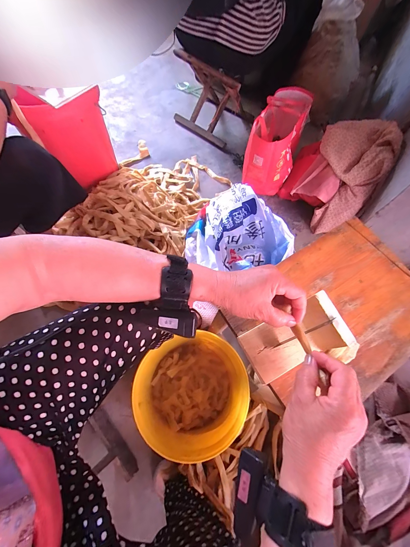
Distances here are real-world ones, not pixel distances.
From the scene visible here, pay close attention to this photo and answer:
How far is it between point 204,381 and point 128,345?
39.5 cm

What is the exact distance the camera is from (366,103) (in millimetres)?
1173

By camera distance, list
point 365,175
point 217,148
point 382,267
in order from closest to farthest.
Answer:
1. point 382,267
2. point 365,175
3. point 217,148

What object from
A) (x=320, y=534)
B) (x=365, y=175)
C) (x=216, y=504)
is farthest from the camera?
(x=365, y=175)

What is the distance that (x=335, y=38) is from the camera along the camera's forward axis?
37.27 inches

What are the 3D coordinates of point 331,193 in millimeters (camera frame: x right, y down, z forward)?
(433, -275, 789)

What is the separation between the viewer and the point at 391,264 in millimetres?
425

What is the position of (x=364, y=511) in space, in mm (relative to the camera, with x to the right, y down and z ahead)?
(283, 422, 407)

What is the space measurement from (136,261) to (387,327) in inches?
16.24

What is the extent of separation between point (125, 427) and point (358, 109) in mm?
1731

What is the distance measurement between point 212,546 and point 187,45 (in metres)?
1.331

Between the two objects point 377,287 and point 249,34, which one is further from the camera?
point 249,34

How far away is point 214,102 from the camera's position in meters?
1.121

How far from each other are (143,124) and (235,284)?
1140 millimetres

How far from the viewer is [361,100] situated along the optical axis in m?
1.184

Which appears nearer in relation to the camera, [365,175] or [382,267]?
[382,267]

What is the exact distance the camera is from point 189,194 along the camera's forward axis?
926 millimetres

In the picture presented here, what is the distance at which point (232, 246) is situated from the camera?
659 mm

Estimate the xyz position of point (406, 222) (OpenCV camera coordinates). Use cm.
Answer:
(63.3, -16.0, 72.2)

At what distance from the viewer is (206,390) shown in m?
0.636

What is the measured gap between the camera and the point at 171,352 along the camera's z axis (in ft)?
2.296

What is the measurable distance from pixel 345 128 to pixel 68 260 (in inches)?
35.62

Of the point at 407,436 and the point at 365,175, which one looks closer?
the point at 407,436
